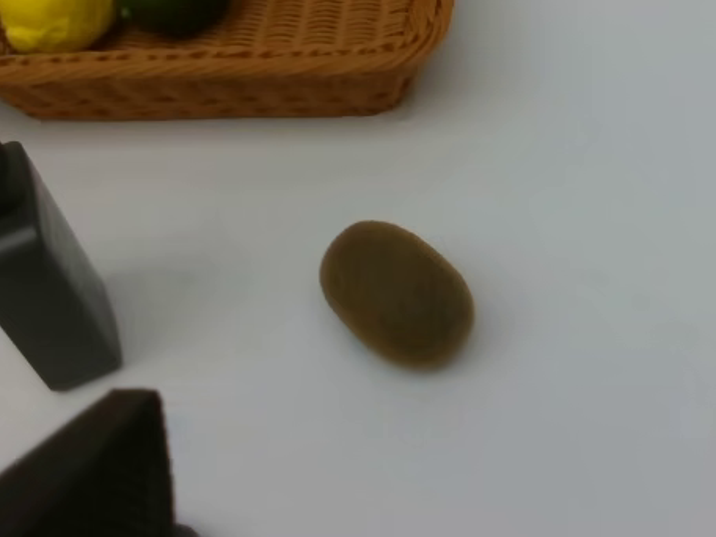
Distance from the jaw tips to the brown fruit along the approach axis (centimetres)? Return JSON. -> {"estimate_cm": 27.6}
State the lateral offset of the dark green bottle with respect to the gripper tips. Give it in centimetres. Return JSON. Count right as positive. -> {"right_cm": -17.7}
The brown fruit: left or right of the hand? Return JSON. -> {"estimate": "left"}
